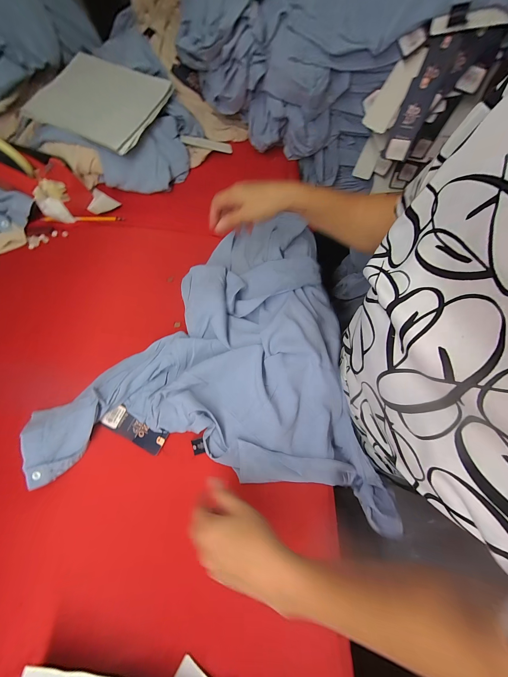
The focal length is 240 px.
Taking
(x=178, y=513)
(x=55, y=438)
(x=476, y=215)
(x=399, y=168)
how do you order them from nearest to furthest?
(x=476, y=215), (x=55, y=438), (x=178, y=513), (x=399, y=168)

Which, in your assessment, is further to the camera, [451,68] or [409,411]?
[451,68]

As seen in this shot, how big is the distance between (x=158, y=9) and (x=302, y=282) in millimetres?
751

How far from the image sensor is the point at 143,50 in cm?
51.6

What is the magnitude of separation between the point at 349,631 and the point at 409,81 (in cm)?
78.6

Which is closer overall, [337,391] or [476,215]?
[476,215]

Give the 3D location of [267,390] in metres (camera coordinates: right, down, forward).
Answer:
(0.024, 0.088, 0.406)

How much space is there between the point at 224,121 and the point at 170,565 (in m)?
0.93

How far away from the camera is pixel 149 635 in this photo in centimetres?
32.8

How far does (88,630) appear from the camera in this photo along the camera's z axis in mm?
321

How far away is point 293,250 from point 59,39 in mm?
798

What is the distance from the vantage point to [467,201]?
18.3 cm

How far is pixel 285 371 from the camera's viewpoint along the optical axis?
1.316 ft

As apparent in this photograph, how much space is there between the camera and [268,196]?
0.34 meters

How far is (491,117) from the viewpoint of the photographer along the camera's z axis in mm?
168

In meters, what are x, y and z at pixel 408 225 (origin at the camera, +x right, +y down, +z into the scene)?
(0.150, -0.110, 0.233)

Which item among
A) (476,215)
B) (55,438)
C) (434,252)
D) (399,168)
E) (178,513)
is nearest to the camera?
(476,215)

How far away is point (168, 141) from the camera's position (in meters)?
0.54

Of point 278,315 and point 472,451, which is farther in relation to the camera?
point 278,315

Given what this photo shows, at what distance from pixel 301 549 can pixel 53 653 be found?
341 millimetres

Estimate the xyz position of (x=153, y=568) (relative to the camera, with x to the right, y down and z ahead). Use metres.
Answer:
(-0.166, 0.380, 0.395)

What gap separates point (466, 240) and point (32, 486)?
59.1 centimetres

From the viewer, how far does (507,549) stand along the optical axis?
159 millimetres
